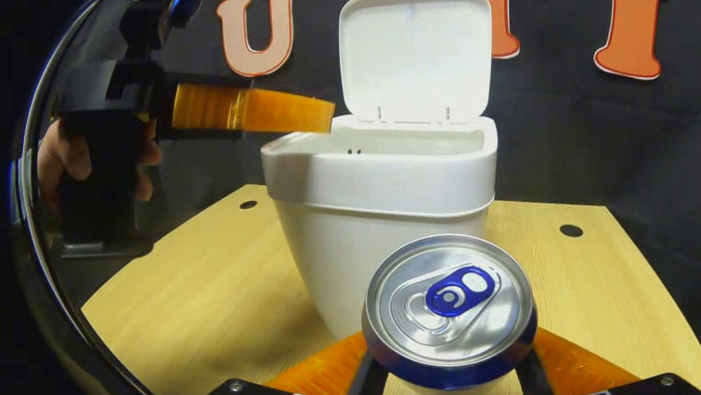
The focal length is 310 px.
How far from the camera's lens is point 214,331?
39.3 centimetres

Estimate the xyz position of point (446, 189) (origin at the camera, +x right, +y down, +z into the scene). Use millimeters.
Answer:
(62, -6, 185)

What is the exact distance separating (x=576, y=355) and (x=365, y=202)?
6.74 inches

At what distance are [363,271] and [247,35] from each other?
2.296 feet

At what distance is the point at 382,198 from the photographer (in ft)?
0.679

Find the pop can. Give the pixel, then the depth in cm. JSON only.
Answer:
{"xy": [448, 309], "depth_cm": 9.2}

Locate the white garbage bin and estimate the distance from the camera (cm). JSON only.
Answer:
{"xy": [379, 230], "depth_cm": 22.5}

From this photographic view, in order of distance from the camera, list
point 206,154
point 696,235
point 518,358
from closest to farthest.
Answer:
1. point 518,358
2. point 696,235
3. point 206,154

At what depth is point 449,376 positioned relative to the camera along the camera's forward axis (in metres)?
0.080

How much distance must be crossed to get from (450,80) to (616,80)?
37.4 cm

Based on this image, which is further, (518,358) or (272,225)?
(272,225)

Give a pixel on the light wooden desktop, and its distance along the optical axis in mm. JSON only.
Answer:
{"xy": [648, 322], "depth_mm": 220}

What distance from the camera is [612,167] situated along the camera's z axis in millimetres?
452

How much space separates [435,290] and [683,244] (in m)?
0.745

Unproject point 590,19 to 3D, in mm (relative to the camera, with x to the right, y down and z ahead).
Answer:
(378, -371, 302)

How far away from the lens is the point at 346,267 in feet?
0.861

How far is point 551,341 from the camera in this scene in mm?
95

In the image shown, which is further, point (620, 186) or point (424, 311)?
point (620, 186)

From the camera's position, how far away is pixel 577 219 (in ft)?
1.651

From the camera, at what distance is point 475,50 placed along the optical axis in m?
0.279
